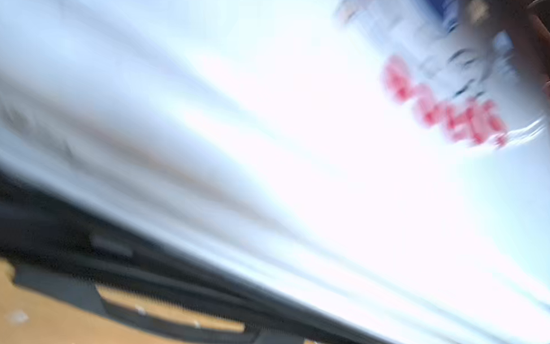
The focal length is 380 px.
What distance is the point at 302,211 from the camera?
0.448 ft

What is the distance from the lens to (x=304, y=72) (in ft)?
0.447

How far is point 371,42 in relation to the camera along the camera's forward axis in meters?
0.166

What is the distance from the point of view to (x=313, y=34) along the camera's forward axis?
0.143 meters

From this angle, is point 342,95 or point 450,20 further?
point 450,20

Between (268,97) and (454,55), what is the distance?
13.2 cm

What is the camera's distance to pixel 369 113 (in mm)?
155

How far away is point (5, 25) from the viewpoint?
89 millimetres

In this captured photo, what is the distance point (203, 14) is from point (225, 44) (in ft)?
0.035

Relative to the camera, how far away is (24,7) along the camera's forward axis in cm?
9.0

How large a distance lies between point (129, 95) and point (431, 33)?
0.156 metres

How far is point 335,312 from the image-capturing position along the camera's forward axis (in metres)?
0.186

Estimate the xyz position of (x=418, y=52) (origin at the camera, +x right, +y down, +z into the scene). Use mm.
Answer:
(65, -52, 189)

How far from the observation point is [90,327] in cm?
28.0

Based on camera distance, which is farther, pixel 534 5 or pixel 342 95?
pixel 534 5

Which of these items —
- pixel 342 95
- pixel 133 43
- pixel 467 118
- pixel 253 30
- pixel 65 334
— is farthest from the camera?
pixel 65 334

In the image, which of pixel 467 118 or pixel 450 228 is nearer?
pixel 450 228

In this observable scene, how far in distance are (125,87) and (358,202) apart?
0.299ft

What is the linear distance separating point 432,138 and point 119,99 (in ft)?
0.451

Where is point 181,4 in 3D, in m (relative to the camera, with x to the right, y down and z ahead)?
(-0.028, -0.046, 0.110)

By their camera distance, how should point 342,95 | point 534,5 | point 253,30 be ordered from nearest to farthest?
point 253,30, point 342,95, point 534,5

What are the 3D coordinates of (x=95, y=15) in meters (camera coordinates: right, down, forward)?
(-0.048, -0.039, 0.096)

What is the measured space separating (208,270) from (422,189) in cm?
10.0
